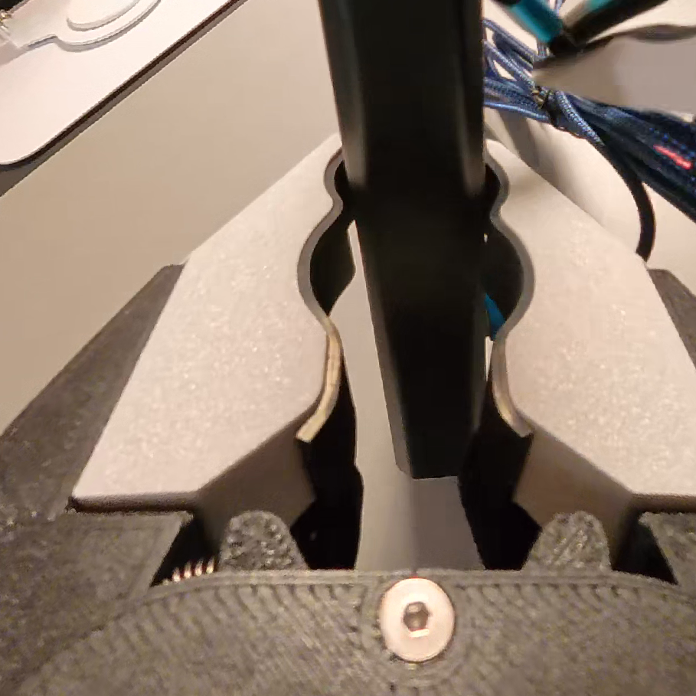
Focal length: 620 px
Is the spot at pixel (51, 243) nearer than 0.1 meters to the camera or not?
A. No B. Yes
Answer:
A
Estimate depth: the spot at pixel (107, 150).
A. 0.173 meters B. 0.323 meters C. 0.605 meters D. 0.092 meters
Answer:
B
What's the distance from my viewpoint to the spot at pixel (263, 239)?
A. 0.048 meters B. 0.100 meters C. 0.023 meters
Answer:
B
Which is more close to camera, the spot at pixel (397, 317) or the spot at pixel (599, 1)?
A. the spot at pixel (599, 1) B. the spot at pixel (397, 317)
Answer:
A
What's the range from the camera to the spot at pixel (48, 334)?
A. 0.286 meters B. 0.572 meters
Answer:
A
